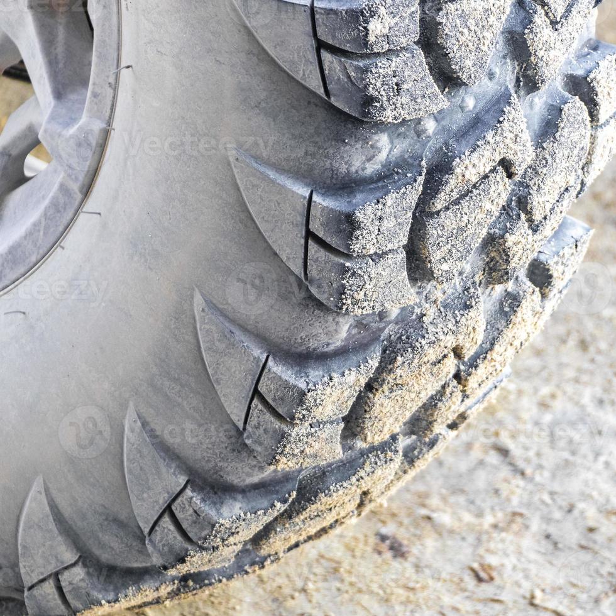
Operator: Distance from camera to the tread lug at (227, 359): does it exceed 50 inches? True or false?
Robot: False
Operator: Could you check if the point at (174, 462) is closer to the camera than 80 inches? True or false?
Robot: True
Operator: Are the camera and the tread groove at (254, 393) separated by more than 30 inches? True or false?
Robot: True
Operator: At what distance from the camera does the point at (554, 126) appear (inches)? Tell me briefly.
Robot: 40.0 inches or so.
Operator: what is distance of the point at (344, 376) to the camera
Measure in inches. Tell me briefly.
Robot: Depth: 37.7 inches.
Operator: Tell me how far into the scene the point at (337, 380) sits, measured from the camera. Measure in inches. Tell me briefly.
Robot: About 37.6 inches.
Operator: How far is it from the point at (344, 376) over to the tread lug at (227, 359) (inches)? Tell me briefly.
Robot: Roughly 3.1 inches in a straight line.
